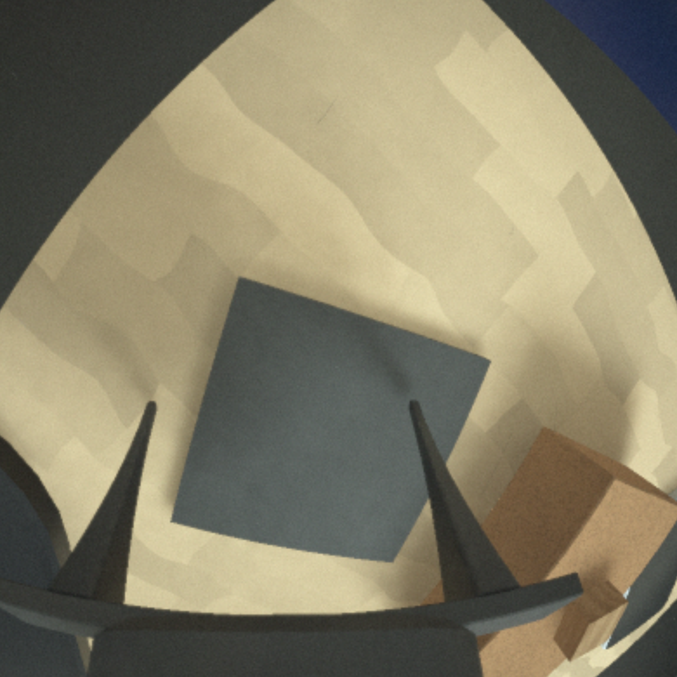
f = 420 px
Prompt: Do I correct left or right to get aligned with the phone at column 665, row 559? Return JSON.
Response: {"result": "right"}

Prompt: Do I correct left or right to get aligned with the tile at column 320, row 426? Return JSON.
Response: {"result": "right"}

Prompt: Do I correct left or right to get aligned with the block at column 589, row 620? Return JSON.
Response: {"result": "right"}

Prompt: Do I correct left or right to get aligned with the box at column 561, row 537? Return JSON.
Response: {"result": "right"}

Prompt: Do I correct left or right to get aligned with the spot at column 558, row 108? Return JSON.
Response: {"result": "right"}

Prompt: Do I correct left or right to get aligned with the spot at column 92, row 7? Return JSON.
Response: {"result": "left"}

